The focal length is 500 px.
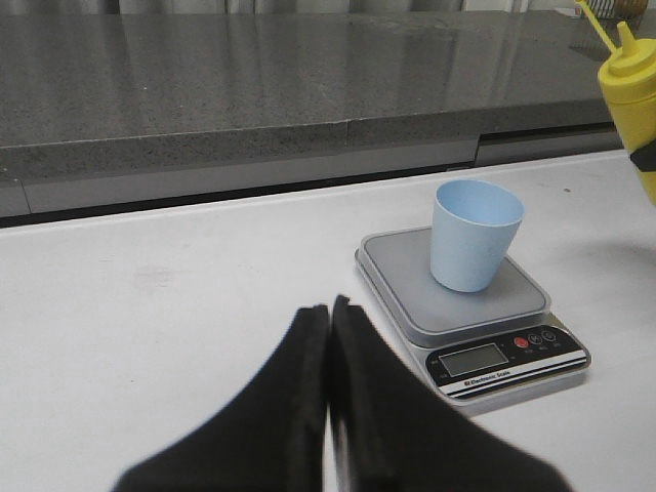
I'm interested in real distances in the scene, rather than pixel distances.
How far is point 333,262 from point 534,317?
20.5 centimetres

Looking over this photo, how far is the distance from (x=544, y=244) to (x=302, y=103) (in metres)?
0.352

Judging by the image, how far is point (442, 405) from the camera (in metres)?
0.075

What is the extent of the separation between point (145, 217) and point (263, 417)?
1.856ft

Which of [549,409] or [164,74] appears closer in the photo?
[549,409]

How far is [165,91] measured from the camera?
673 mm

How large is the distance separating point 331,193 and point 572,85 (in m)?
0.444

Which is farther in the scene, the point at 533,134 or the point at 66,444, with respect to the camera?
the point at 533,134

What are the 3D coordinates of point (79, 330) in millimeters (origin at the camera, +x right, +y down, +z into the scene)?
(-219, 94, 445)

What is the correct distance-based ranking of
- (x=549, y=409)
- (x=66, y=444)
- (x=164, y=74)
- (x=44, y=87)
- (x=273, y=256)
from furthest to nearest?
(x=164, y=74), (x=44, y=87), (x=273, y=256), (x=549, y=409), (x=66, y=444)

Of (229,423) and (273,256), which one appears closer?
(229,423)

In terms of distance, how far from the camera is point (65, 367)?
0.412 meters

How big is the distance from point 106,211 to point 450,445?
607 mm

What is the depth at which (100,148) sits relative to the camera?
0.545 metres

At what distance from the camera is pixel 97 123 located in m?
0.576

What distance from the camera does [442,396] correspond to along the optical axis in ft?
1.264

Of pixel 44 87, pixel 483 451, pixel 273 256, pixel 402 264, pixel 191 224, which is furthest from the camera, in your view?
pixel 44 87

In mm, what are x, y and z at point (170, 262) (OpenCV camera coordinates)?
(-167, 42, 531)

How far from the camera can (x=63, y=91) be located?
2.141 ft

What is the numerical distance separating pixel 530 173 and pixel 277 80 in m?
0.401

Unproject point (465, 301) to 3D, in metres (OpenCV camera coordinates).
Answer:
(0.123, 0.071, 0.452)

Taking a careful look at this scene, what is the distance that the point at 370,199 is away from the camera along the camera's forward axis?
26.04 inches

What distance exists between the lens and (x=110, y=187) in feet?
1.919
